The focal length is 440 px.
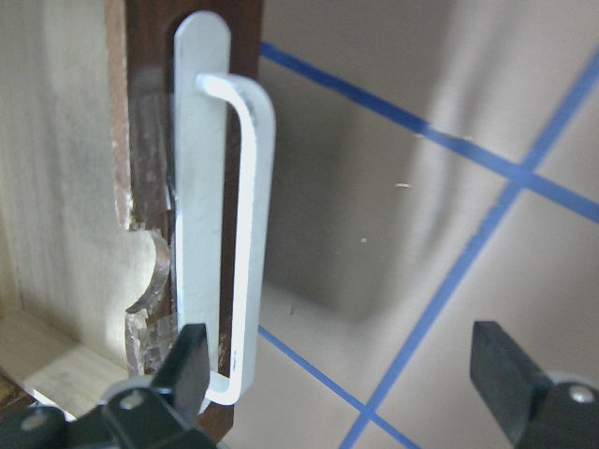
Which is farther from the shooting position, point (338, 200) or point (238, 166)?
point (338, 200)

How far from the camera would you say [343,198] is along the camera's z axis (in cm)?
32.7

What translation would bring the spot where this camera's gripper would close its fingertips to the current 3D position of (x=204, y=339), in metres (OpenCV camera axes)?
(-0.044, -0.002, -0.020)

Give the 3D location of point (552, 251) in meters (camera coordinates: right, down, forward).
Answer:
(0.146, 0.017, 0.260)

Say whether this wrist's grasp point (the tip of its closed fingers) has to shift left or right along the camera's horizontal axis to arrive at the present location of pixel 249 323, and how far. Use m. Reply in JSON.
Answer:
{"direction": "left", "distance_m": 0.038}

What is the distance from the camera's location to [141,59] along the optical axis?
0.488 ft

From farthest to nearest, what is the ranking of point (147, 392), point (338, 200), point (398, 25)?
point (338, 200) > point (398, 25) > point (147, 392)

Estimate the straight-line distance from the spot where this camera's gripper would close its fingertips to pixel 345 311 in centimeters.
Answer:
20.2

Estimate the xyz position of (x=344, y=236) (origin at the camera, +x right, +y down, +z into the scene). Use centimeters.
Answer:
(2.9, 1.0, 33.6)

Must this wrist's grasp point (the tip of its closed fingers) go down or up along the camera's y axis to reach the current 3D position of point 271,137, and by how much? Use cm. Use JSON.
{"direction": "up", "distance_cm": 7.2}

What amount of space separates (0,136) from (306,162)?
0.751ft

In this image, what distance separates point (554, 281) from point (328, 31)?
0.215m

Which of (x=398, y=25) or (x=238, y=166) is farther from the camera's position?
(x=398, y=25)

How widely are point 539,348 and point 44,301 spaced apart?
38.1cm

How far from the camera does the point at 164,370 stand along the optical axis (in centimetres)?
11.2

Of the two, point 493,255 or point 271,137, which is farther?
point 493,255

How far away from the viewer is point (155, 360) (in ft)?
0.664

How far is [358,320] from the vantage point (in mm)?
353

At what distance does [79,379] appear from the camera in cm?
32.5

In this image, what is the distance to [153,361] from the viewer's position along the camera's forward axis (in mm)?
202

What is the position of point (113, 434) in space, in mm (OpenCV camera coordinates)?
(-39, 43, 88)

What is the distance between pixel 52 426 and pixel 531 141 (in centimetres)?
25.5

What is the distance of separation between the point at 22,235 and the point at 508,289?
0.370m

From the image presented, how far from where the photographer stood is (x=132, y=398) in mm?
97

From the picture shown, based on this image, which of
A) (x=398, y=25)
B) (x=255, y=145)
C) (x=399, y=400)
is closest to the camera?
(x=255, y=145)

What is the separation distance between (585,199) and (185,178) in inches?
8.42

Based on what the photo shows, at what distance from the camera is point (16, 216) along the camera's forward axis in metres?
0.352
